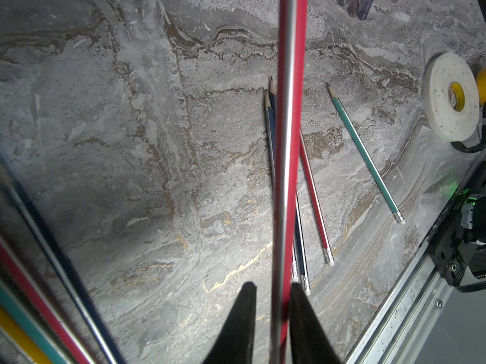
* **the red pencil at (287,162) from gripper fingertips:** 6.2 cm
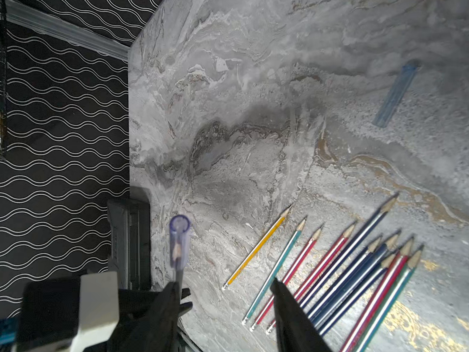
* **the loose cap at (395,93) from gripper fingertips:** 20.7 cm
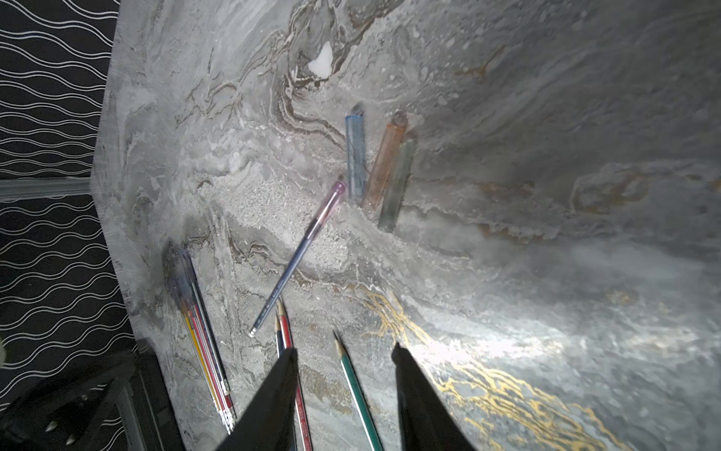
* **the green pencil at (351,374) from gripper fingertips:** 11.1 cm
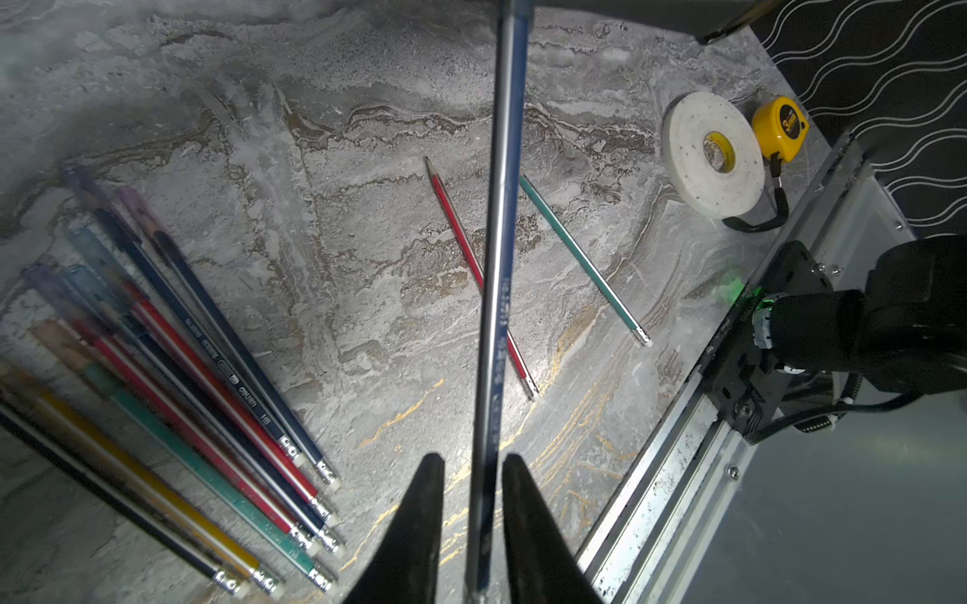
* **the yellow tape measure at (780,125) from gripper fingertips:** 43.9 cm
